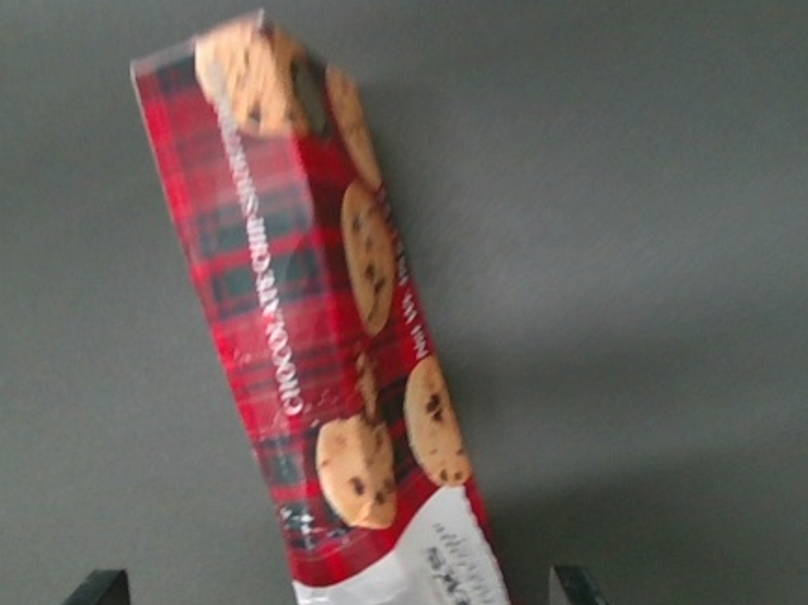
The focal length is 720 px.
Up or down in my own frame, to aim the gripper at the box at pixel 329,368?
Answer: The gripper should go up.
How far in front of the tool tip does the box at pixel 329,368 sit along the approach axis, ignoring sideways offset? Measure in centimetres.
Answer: Around 2.3 cm forward.
